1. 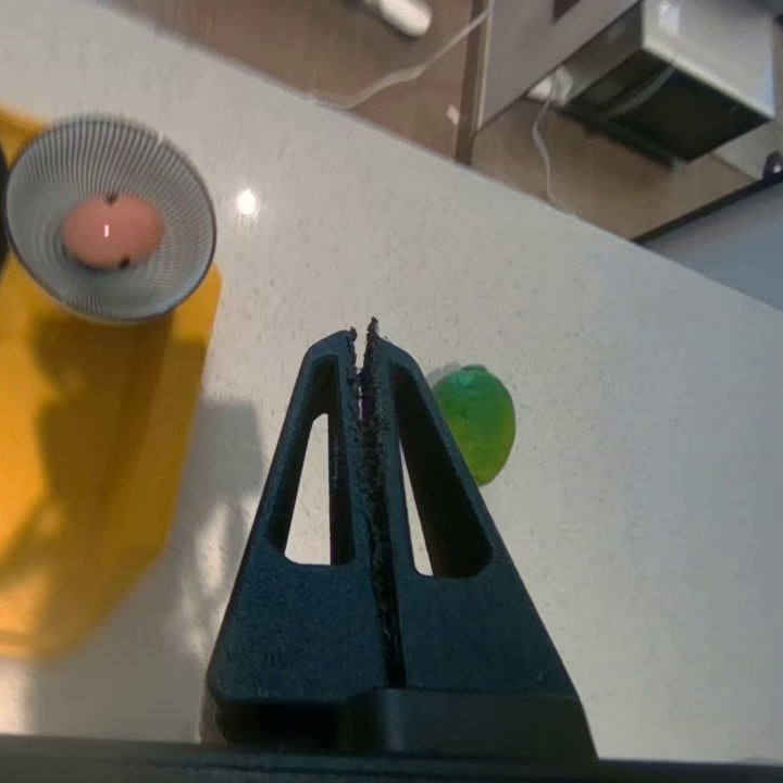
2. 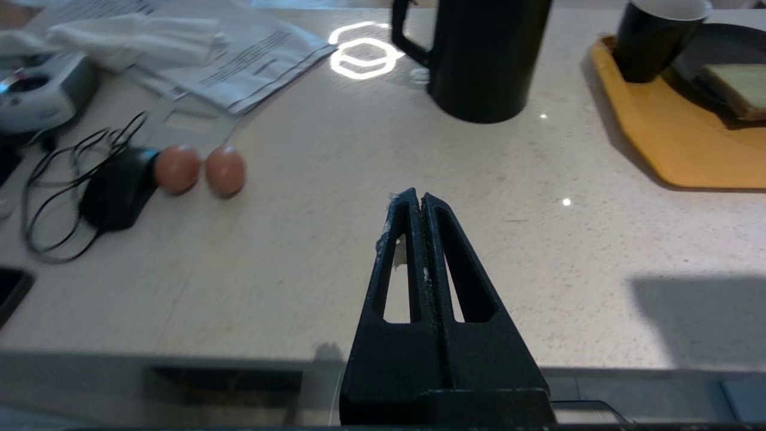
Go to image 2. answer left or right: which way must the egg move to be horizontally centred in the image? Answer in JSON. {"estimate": "right"}
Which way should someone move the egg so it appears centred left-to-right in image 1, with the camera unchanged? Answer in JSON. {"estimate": "right"}
